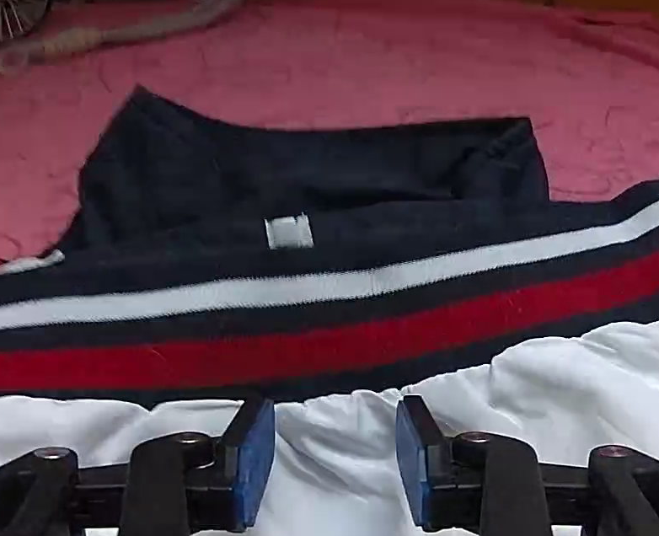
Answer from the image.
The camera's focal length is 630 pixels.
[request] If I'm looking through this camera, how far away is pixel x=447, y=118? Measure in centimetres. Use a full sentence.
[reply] From the viewpoint of this photo, pixel x=447, y=118 is 30.5 centimetres away.
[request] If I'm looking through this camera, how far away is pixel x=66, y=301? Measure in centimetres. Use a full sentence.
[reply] From the viewpoint of this photo, pixel x=66, y=301 is 17.2 centimetres away.
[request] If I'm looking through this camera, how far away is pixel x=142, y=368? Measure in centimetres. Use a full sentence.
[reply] From the viewpoint of this photo, pixel x=142, y=368 is 16.3 centimetres away.
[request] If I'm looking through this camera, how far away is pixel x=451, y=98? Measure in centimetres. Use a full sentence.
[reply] From the viewpoint of this photo, pixel x=451, y=98 is 31.8 centimetres away.
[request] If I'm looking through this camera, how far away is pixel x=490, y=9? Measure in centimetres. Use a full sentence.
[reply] From the viewpoint of this photo, pixel x=490, y=9 is 39.1 centimetres away.
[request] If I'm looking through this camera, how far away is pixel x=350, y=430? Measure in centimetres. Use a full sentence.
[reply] From the viewpoint of this photo, pixel x=350, y=430 is 16.3 centimetres away.
